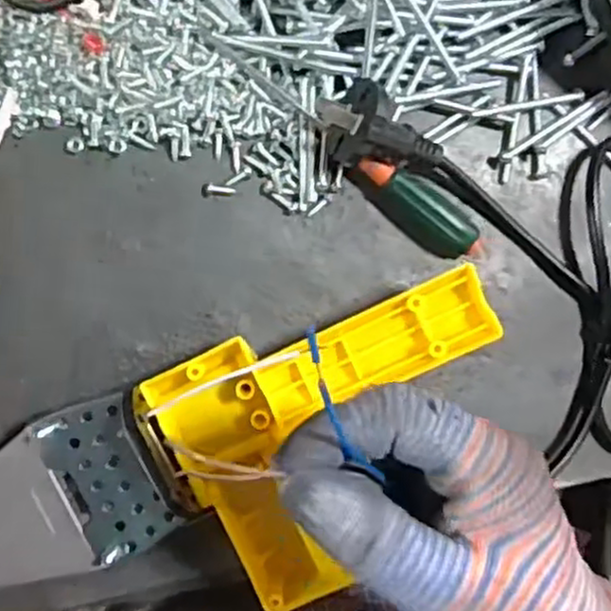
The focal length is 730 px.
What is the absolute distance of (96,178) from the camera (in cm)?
32.2

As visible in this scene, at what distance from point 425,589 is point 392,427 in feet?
0.159

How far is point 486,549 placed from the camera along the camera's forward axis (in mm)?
217

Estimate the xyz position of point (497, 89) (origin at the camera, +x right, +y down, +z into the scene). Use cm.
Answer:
(8.7, -9.8, 34.2)

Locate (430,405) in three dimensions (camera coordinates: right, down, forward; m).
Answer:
(0.037, 0.030, 0.217)

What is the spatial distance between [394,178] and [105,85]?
131mm

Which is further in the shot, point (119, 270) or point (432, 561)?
point (119, 270)

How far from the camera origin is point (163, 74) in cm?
31.3

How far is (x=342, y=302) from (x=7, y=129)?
166 mm

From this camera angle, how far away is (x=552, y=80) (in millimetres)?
356

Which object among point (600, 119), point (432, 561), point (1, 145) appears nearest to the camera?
point (432, 561)

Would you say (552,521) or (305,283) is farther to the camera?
(305,283)

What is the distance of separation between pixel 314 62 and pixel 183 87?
0.186 ft

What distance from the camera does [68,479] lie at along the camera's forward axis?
297mm

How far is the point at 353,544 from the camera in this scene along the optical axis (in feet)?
0.701

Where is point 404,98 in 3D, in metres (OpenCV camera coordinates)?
(0.043, -0.091, 0.329)

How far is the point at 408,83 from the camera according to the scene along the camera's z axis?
1.083 ft

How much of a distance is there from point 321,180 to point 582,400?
0.159 m

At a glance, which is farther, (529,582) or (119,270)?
(119,270)

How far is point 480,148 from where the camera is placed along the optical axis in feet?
1.134

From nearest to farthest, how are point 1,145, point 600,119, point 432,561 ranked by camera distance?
1. point 432,561
2. point 1,145
3. point 600,119

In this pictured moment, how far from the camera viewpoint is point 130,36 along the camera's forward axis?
315mm

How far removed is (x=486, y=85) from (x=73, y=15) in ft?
0.606
